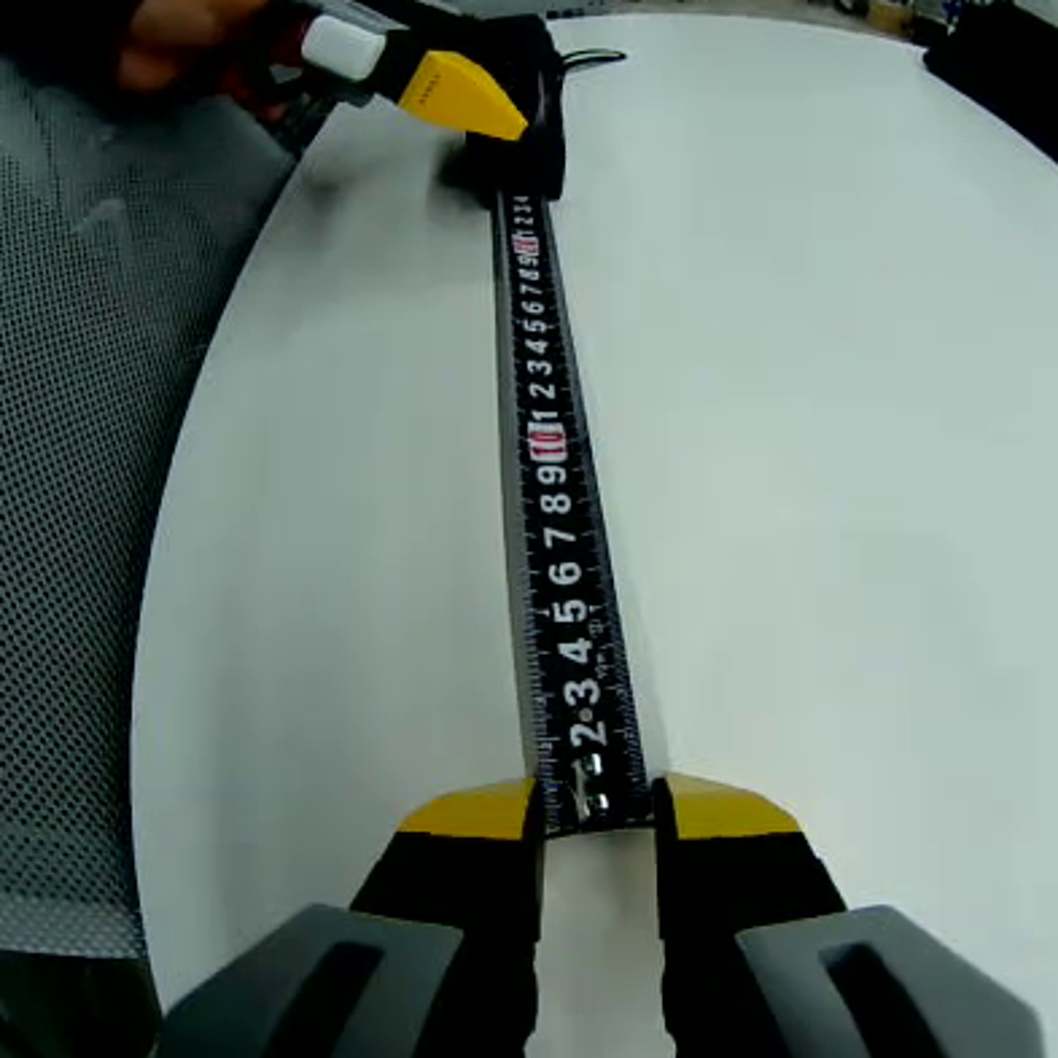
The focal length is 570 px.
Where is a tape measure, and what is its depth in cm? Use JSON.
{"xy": [580, 712], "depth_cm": 12.1}
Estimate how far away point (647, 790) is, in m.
0.112
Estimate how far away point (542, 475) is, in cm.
15.6
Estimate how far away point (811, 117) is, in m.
0.287
